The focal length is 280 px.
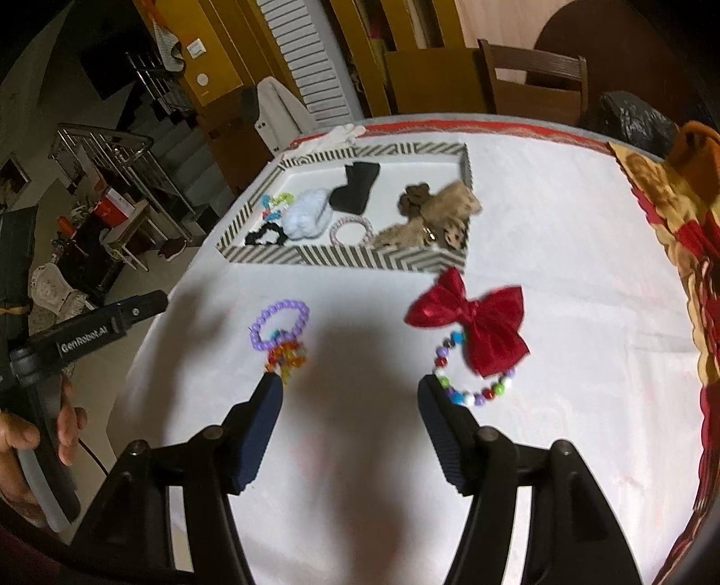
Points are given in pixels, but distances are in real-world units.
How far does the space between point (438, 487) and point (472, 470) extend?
0.142 metres

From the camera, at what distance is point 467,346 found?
220mm

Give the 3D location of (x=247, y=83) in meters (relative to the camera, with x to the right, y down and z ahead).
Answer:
(-0.415, -0.926, 0.802)

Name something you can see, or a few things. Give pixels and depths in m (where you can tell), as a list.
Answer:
- purple bead bracelet (279, 322)
- red bow (482, 322): 0.207 m
- striped tray (342, 260): 0.297 m
- multicolour bead bracelet (473, 387)

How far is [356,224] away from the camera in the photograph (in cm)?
34.2

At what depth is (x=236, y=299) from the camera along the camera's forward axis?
339mm

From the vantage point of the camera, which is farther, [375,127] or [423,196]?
[375,127]

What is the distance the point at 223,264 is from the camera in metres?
0.390

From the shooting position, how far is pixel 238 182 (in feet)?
3.683

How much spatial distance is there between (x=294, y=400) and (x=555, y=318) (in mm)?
257

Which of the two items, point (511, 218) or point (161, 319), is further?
point (161, 319)

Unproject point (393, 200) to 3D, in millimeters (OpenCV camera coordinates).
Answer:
(61, -145, 347)

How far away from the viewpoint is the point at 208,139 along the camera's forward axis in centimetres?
94.3

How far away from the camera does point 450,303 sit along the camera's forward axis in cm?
22.8

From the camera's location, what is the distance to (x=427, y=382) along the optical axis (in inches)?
4.07

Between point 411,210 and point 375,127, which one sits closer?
point 411,210

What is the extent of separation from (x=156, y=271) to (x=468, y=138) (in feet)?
8.511

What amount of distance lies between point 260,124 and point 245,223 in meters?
0.794
